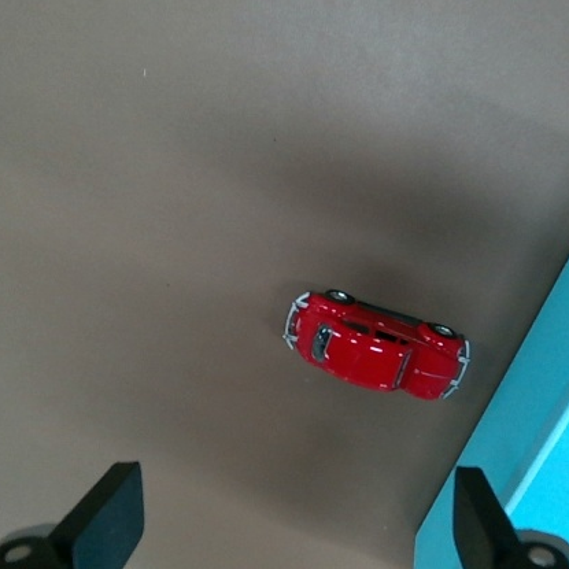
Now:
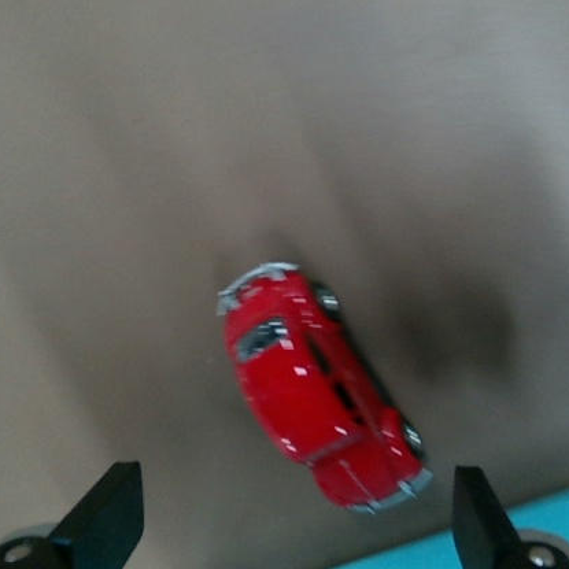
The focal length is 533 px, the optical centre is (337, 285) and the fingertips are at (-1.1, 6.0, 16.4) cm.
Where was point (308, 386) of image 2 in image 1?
[364, 346]
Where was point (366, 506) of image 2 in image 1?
[451, 387]
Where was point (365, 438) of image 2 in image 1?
[415, 348]
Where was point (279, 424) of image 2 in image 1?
[369, 379]
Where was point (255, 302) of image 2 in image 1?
[303, 327]
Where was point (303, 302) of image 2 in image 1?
[326, 307]
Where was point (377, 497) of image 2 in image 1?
[451, 375]
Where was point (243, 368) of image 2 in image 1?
[326, 365]
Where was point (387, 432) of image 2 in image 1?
[427, 338]
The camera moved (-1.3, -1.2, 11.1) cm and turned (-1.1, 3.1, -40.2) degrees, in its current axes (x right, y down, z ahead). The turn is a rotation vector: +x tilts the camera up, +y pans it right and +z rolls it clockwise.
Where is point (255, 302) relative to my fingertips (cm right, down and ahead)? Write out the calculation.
In image 1: (303, 327)
Lens distortion: small
Without the rotation = (303, 327) rotated by (1.1, -3.1, 40.2) degrees = (260, 276)
Shift in y = 276 - 302 = -26 px
Pixels from centre = 276 - 285 = -9 px
Depth = (focal length * move down - pixels from centre * move ahead) / shift = (533 * (-1.2) - (-9) * 11.1) / (-26) = (-639.6 - (-99.9)) / (-26) = -539.7 / (-26) = 20.8 cm
Right of the camera = (x - centre x) * depth / focal length = (255 - 337) * 20.8 / 533 = -3.2 cm
Down from the camera = (y - centre y) * depth / focal length = (302 - 285) * 20.8 / 533 = 0.7 cm
From the fingertips = (right, down, depth) - fingertips = (-3.2, 0.7, 20.8) - (-1.1, 6.0, 16.4) = (-2.1, -5.3, 4.4) cm
Between the fingers? no
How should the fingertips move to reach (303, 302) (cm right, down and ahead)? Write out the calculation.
In image 1: (326, 307)
Lens distortion: small
Without the rotation = (326, 307) rotated by (1.1, -3.1, 40.2) degrees = (291, 276)
Shift in y = 276 - 302 = -26 px
Pixels from centre = 276 - 285 = -9 px
Depth = (focal length * move down - pixels from centre * move ahead) / shift = (533 * (-1.2) - (-9) * 11.1) / (-26) = (-639.6 - (-99.9)) / (-26) = -539.7 / (-26) = 20.8 cm
Right of the camera = (x - centre x) * depth / focal length = (303 - 337) * 20.8 / 533 = -1.3 cm
Down from the camera = (y - centre y) * depth / focal length = (302 - 285) * 20.8 / 533 = 0.7 cm
From the fingertips = (right, down, depth) - fingertips = (-1.3, 0.7, 20.8) - (-1.1, 6.0, 16.4) = (-0.2, -5.3, 4.4) cm
Between the fingers? no
